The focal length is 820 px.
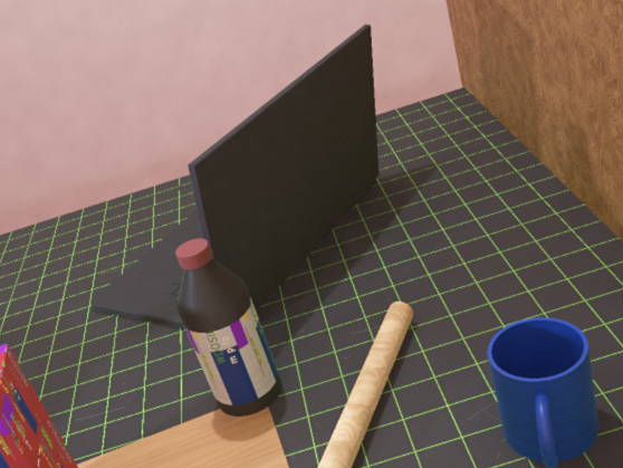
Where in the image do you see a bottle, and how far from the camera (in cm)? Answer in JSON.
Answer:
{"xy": [226, 333], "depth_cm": 72.6}

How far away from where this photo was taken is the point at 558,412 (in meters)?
0.607

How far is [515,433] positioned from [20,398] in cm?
39.9

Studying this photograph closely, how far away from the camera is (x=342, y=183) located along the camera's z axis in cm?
102.3

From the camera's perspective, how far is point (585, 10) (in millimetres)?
762

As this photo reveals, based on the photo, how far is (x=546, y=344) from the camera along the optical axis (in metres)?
0.661

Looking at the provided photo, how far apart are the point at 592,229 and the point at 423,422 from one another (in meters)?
0.318

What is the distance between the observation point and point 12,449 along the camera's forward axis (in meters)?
0.624

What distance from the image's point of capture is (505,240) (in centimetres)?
90.9

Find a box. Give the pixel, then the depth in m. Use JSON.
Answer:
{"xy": [19, 451], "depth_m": 0.627}

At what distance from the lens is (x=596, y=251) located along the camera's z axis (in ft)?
2.778

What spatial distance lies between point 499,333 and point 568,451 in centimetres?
10.2

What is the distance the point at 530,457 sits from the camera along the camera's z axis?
0.640 metres

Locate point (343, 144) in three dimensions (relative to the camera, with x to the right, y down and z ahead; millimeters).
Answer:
(39, -109, 1000)

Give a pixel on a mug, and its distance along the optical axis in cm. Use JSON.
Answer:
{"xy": [544, 395], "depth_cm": 59.3}

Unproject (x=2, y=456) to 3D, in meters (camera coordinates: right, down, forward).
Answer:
(-0.238, 0.171, 0.625)

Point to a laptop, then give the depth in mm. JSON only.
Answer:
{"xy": [269, 187], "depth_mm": 879}

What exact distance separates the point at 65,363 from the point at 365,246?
0.376 metres
